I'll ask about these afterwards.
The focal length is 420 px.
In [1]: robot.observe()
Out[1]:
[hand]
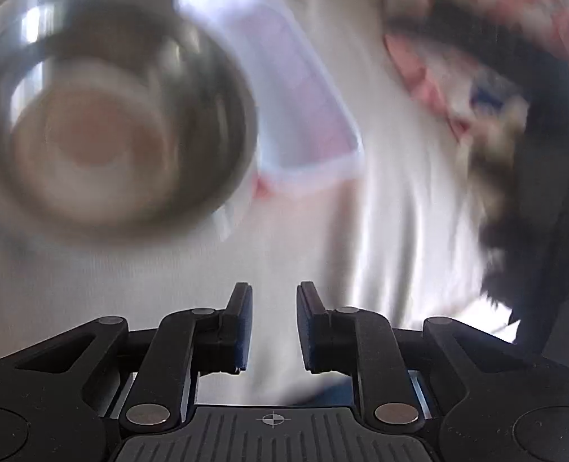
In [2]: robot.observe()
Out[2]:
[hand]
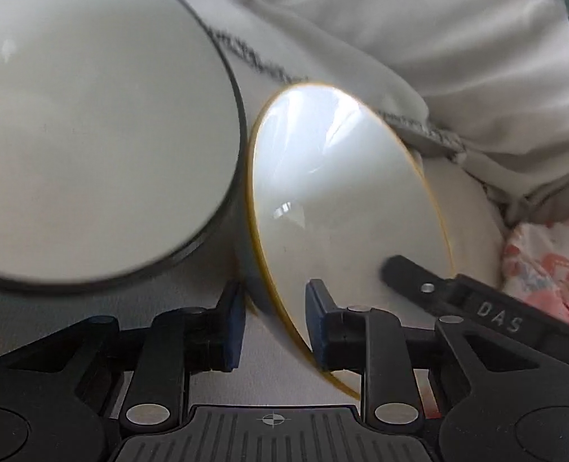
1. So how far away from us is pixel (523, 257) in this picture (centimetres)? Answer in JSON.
{"answer_cm": 46}
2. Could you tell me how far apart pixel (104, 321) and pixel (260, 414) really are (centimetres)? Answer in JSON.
{"answer_cm": 5}
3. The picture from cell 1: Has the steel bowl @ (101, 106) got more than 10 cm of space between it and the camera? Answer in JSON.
{"answer": true}
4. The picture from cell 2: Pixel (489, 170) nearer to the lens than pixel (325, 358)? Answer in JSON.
{"answer": false}
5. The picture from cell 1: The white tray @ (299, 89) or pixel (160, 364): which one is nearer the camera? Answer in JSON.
{"answer": "pixel (160, 364)"}
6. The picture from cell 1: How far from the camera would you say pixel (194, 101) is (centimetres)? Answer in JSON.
{"answer_cm": 25}
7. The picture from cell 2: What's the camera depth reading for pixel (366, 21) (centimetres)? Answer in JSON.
{"answer_cm": 36}
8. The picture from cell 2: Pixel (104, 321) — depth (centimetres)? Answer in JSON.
{"answer_cm": 9}
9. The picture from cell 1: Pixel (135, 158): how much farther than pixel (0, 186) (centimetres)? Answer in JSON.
{"answer_cm": 8}
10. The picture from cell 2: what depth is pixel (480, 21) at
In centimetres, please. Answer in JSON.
{"answer_cm": 36}
